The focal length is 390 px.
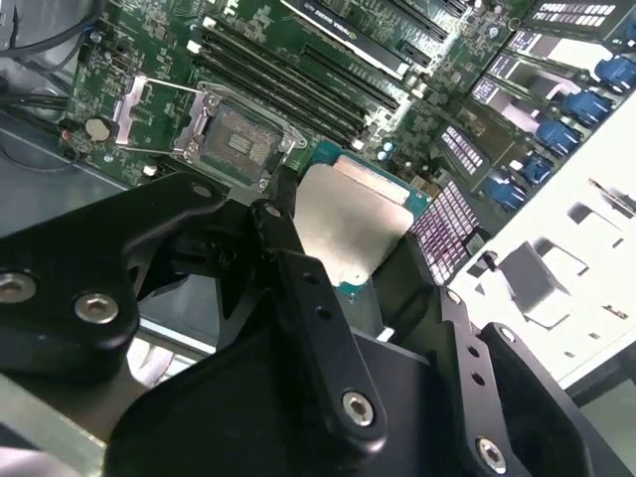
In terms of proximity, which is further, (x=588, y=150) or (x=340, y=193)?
(x=588, y=150)

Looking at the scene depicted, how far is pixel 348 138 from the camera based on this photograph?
338 mm

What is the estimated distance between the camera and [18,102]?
1.120ft

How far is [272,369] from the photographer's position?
72 mm

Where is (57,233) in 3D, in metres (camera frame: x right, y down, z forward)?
(-0.046, -0.001, 0.070)

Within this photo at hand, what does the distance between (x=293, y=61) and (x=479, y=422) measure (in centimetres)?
30.1

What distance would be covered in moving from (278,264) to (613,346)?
58.1 centimetres

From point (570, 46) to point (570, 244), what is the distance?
19.7cm

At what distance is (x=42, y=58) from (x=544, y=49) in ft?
1.35

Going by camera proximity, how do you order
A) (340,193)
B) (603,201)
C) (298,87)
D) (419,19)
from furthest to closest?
(603,201)
(298,87)
(419,19)
(340,193)

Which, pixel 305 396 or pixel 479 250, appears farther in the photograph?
pixel 479 250

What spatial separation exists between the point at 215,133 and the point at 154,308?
0.16 m

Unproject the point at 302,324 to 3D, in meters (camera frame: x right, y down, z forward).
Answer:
(-0.003, 0.016, 0.072)

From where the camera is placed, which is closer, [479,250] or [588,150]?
[588,150]

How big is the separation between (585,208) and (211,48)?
38.0cm

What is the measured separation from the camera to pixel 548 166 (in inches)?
8.95

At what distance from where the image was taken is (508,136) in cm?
24.0

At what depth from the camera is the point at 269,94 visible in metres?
0.33

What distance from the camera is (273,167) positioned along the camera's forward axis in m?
0.36

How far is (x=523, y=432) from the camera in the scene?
0.09 meters

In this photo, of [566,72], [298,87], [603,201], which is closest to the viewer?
[566,72]

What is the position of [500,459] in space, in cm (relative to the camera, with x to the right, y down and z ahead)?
(3.1, 3.8, 6.6)

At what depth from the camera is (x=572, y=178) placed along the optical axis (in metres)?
0.20
